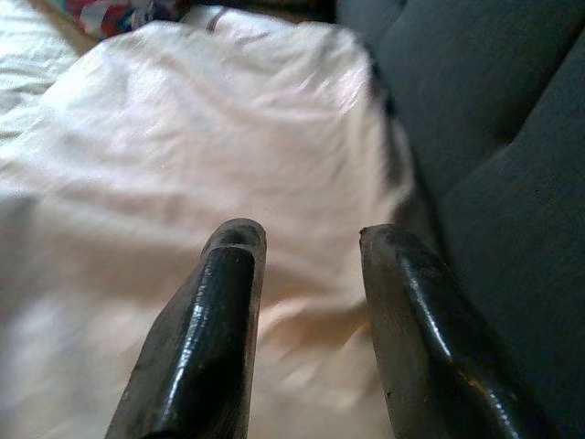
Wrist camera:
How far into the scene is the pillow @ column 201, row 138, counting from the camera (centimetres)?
The depth is 27 cm.
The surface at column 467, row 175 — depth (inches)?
Approximately 10 in.
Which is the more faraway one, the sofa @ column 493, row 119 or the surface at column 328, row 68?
The surface at column 328, row 68 is further away.
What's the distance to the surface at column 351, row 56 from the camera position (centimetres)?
Roughly 37 cm from the viewpoint.
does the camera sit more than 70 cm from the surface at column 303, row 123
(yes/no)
no
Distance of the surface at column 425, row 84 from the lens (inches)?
It's 12 in away.
